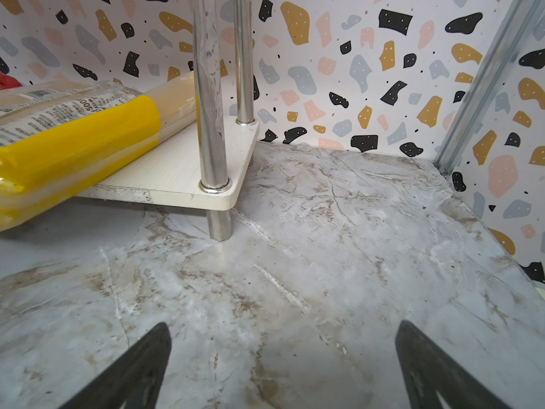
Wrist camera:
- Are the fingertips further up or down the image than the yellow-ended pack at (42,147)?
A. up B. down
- B
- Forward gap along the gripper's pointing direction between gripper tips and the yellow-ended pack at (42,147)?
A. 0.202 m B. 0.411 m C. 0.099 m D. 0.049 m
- C
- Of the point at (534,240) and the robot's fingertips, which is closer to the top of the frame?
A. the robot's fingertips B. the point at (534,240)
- B
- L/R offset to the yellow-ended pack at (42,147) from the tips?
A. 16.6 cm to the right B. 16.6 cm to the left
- B
